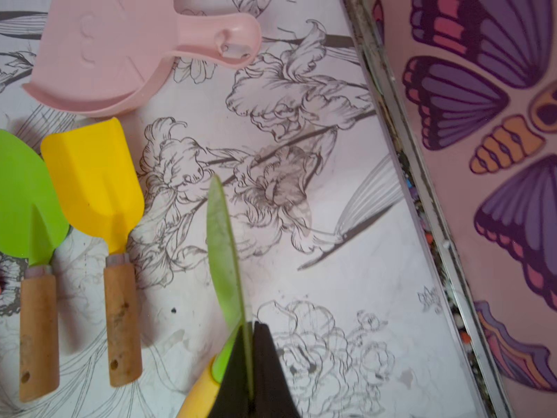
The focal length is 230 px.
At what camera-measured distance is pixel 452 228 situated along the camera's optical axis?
25.6 cm

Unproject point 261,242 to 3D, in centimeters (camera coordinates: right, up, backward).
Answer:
(-1.6, -2.6, -20.1)

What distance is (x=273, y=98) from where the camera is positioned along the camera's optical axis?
0.682 feet

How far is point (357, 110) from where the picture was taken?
0.215 meters

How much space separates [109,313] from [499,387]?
0.363m

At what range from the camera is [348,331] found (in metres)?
0.206

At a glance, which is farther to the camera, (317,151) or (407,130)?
(407,130)

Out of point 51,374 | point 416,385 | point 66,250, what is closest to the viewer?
point 51,374

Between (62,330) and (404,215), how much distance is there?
1.006 feet

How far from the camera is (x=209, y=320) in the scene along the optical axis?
0.194 meters

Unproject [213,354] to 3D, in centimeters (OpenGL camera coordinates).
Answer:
(-5.5, -11.4, -19.4)

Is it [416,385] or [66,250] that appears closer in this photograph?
[66,250]

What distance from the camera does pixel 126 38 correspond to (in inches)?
7.68

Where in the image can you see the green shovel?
(222, 246)

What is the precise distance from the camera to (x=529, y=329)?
21.4 cm

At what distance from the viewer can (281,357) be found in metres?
0.199

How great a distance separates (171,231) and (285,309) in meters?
0.116

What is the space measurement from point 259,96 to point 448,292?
0.266 m
